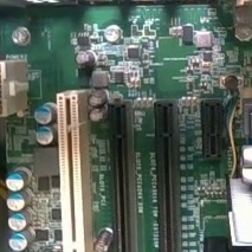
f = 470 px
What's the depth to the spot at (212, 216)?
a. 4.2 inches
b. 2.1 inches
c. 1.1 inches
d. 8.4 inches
d

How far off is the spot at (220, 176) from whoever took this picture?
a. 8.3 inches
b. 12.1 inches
a

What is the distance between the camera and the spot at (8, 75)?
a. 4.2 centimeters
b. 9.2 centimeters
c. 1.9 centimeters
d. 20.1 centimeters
d

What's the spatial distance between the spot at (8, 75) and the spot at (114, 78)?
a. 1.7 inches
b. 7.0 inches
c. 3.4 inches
a

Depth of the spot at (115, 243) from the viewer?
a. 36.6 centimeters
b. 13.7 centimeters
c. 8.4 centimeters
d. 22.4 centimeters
d

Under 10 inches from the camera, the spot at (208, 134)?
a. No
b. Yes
b

